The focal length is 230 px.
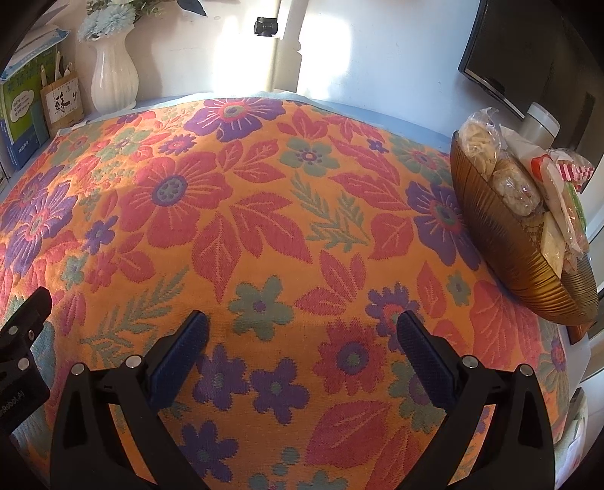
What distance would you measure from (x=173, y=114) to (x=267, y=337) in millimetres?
284

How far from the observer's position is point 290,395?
0.305ft

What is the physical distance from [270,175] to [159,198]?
0.090 meters

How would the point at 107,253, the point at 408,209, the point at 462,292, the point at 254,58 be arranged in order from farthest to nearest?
1. the point at 254,58
2. the point at 408,209
3. the point at 462,292
4. the point at 107,253

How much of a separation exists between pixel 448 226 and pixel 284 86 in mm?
345

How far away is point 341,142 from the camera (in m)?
0.238

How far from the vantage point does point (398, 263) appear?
0.152 meters

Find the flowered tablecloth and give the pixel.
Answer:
(264, 210)

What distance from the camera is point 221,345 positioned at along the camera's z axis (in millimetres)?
102

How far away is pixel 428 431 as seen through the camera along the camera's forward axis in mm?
85

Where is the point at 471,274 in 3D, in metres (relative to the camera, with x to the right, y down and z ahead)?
(0.141, 0.021, 0.158)

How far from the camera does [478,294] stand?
147 mm

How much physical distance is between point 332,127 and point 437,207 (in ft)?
0.488

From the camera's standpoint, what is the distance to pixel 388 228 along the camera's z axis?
171 mm

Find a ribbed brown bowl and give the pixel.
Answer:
(529,264)

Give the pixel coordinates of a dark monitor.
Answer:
(529, 56)

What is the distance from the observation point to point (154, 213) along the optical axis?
14.1cm

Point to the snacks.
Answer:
(517, 188)

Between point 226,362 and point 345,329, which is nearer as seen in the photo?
point 226,362

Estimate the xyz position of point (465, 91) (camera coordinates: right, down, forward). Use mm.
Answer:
(341, -332, 314)

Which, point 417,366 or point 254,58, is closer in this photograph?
point 417,366
